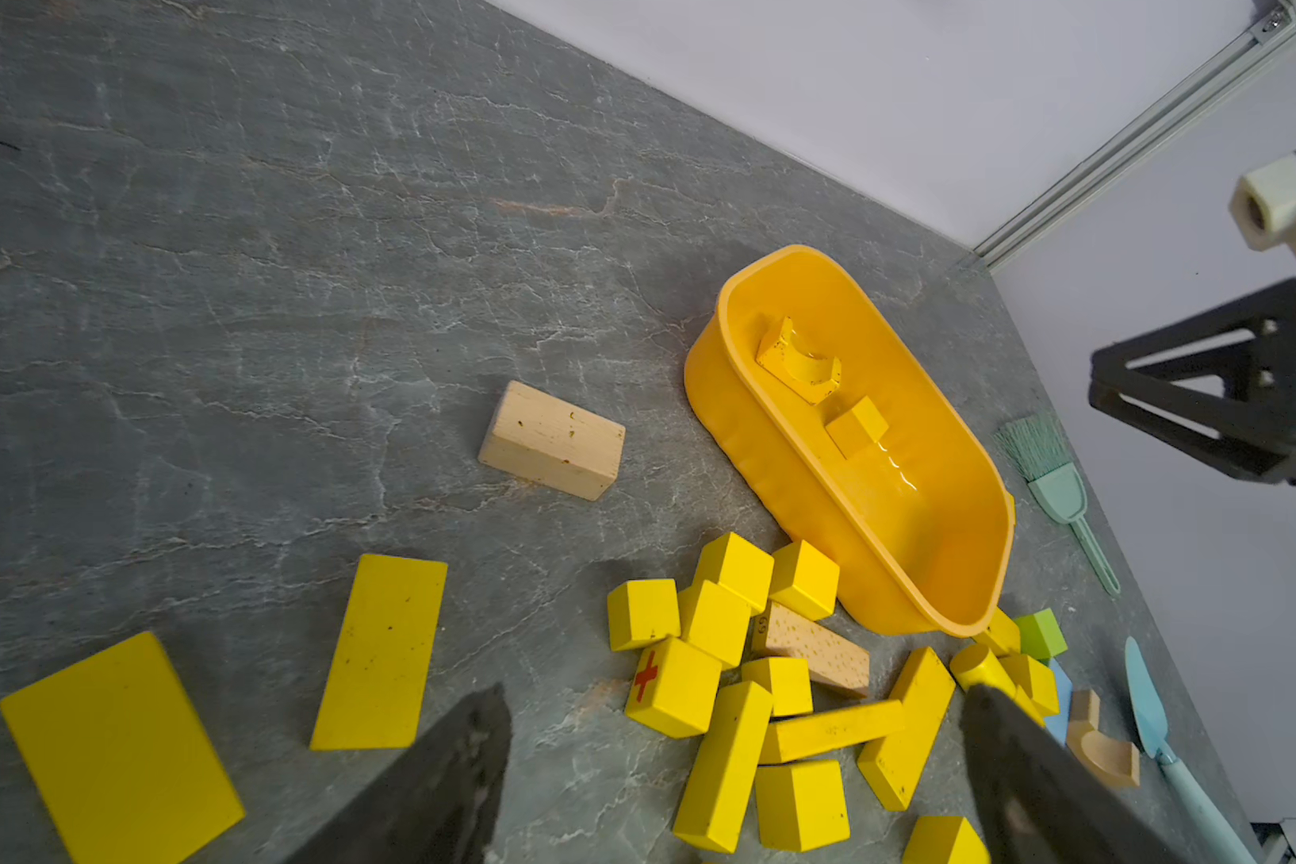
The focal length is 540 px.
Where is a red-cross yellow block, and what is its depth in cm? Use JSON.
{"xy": [675, 685], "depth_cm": 23.0}
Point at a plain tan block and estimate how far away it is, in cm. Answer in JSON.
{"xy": [553, 443], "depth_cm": 24.6}
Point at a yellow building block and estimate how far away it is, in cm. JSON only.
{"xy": [378, 672], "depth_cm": 18.9}
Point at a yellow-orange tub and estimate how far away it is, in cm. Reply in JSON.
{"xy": [907, 510], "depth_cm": 41.7}
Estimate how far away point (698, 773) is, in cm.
23.8
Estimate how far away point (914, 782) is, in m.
0.295
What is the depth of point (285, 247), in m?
0.246
